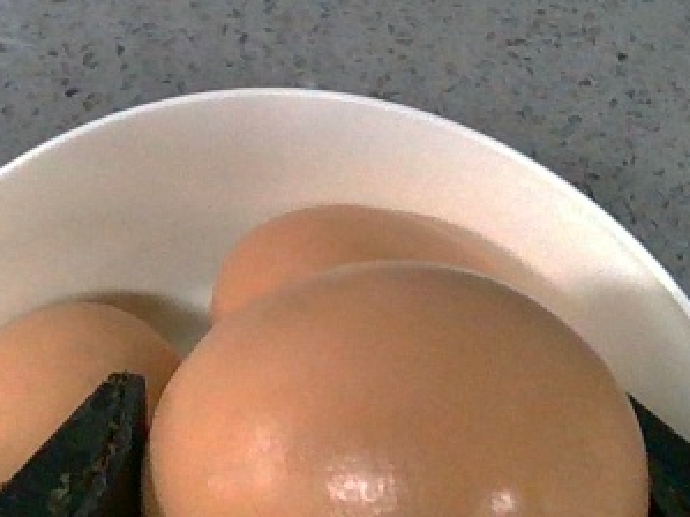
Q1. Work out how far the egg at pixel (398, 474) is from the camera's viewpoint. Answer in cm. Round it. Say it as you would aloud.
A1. seven centimetres

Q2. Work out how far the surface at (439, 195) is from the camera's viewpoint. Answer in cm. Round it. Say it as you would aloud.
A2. thirteen centimetres

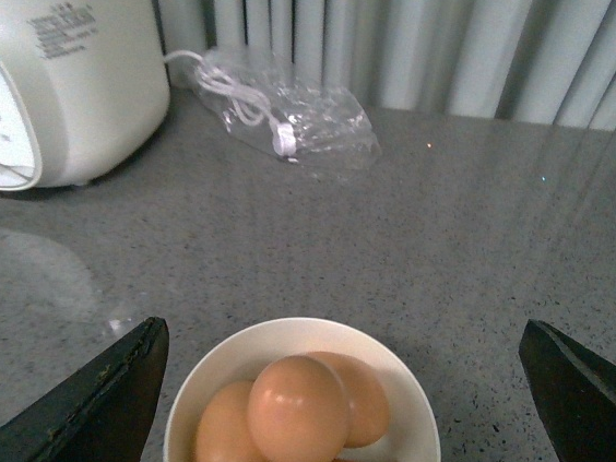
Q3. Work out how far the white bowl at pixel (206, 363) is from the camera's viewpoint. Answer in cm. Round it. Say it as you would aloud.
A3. twenty-one centimetres

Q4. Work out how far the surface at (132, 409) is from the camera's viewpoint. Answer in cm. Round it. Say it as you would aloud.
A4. eight centimetres

